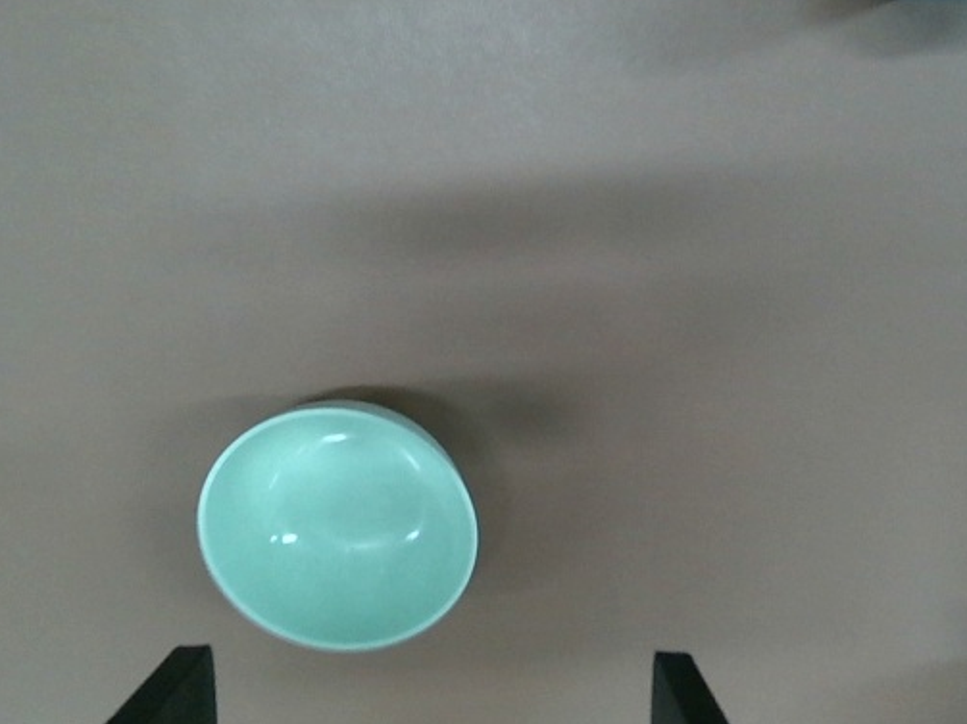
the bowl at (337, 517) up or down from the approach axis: Down.
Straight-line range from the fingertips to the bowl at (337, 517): 251 mm.
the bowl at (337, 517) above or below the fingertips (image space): Above.
